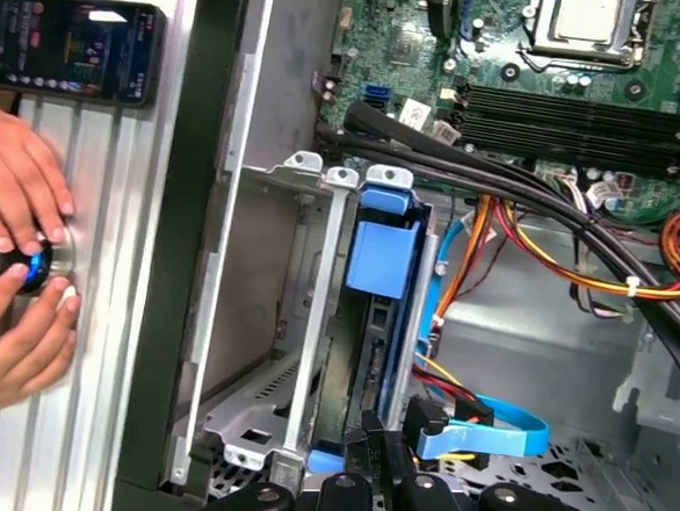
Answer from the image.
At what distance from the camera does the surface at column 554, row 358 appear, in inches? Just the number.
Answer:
12.2
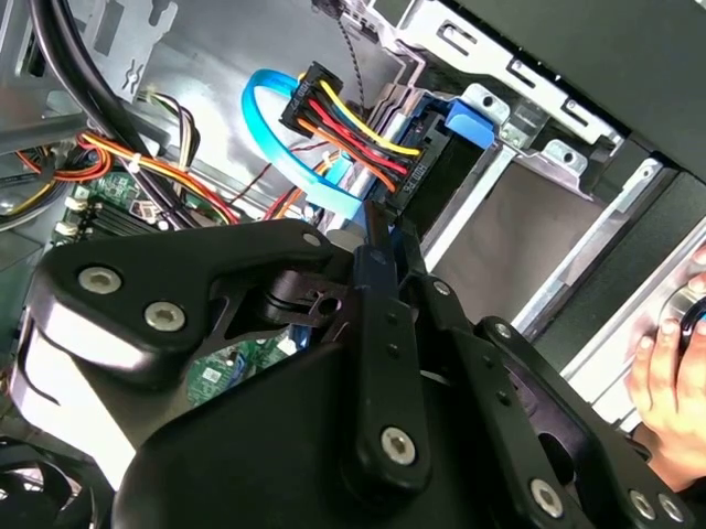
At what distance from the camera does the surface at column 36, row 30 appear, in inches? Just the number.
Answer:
6.3
